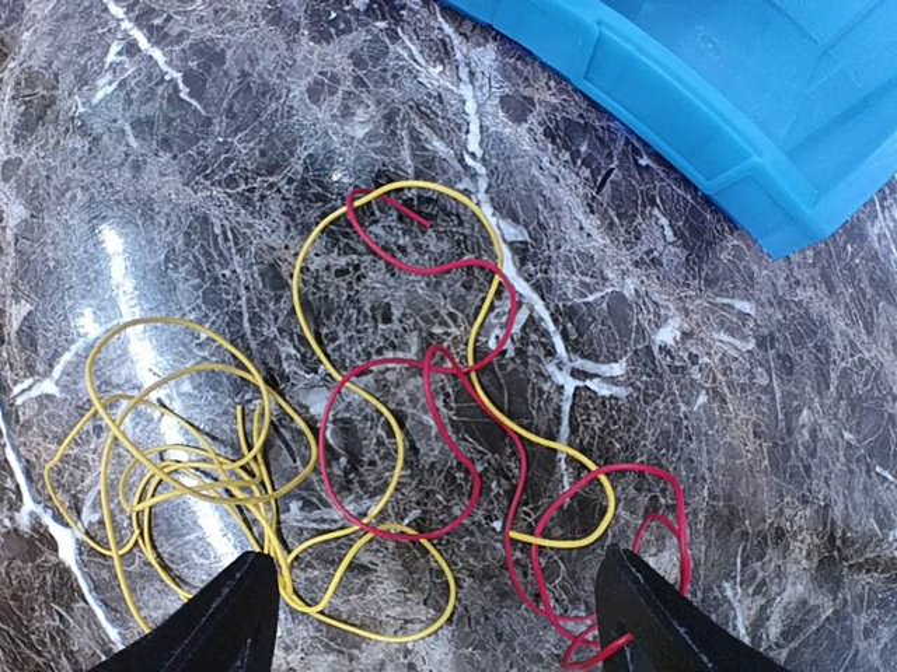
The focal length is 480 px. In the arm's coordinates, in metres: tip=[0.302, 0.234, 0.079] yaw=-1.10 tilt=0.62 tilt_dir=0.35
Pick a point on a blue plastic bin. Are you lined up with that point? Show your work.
Blue plastic bin: at (767, 97)
Spot straight below the gripper: (421, 517)
Offset right in the image ≈ 0.190 m
Offset up in the image ≈ 0.199 m
Image right, in the arm's axes = (cos(yaw), sin(yaw)) = (cos(-1.10), sin(-1.10)) = (0.454, -0.891)
Image up, in the arm's axes = (-sin(yaw), cos(yaw)) = (0.891, 0.454)
Move = offset right × image right + offset up × image up = 0.190 × (0.454, -0.891) + 0.199 × (0.891, 0.454) = (0.264, -0.079) m
New position = tip + move = (0.302, 0.234) + (0.264, -0.079) = (0.566, 0.155) m
Distance to move = √(0.264² + (-0.079)²) = 0.276 m
Lined up (within 0.02 m)? 0.276 ≥ 0.02, so no
